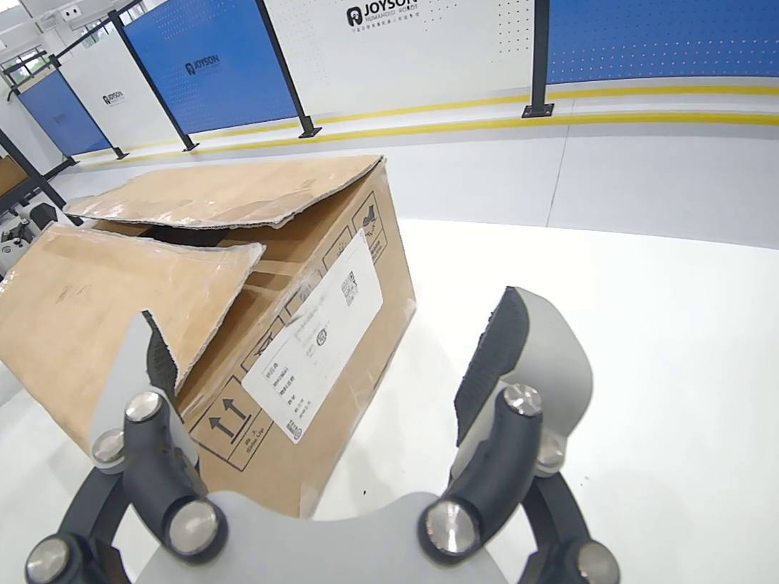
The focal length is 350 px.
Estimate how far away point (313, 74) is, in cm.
222.4
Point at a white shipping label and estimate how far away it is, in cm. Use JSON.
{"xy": [295, 371], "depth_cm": 20.1}
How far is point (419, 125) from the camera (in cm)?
201.9
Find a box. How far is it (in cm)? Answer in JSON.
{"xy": [277, 261], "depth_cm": 20.1}
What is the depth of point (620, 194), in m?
1.188
